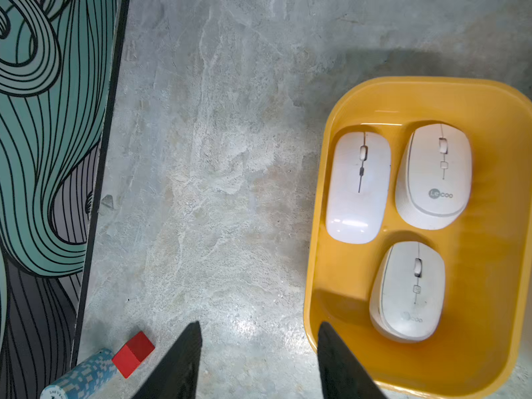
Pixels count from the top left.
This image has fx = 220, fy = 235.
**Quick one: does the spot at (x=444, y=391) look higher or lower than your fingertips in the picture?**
The spot at (x=444, y=391) is lower in the picture.

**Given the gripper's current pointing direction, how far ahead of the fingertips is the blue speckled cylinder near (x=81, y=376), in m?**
Estimated 0.095 m.

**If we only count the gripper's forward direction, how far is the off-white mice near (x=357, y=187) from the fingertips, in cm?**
14.0 cm.

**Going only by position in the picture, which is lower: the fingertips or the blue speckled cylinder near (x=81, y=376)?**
The blue speckled cylinder near (x=81, y=376) is lower in the picture.

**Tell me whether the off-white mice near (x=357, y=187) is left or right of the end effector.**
Easy: right.

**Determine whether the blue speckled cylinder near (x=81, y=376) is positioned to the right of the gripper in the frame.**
No

